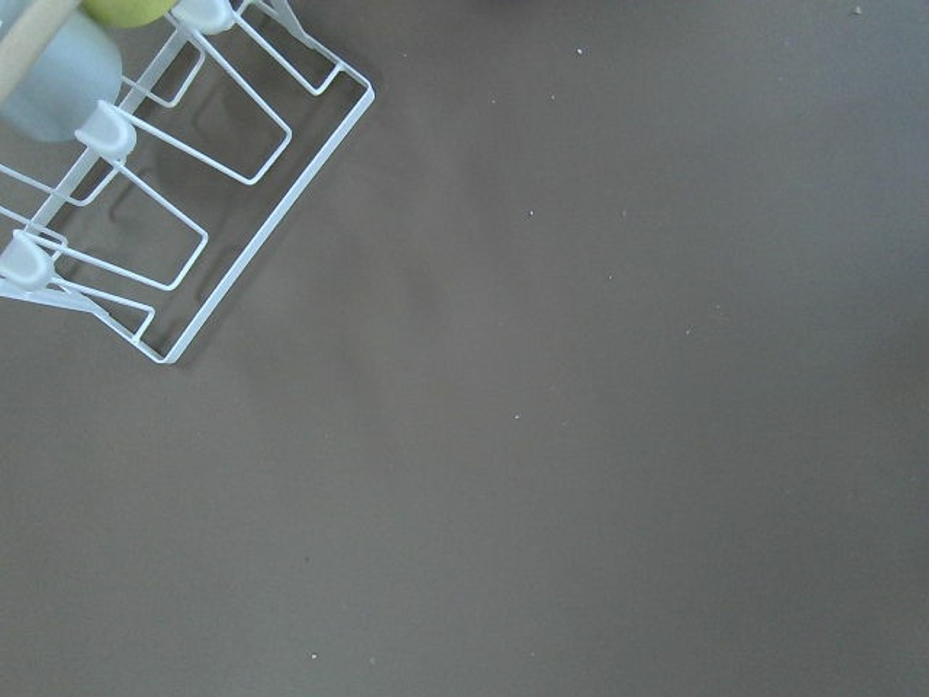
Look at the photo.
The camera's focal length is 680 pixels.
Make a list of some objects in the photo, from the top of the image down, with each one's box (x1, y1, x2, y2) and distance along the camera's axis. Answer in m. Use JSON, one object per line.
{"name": "white wire rack", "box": [0, 0, 375, 363], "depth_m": 0.290}
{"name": "light blue cup", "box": [0, 0, 122, 142], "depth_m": 0.345}
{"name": "wooden stick", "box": [0, 0, 80, 106], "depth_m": 0.278}

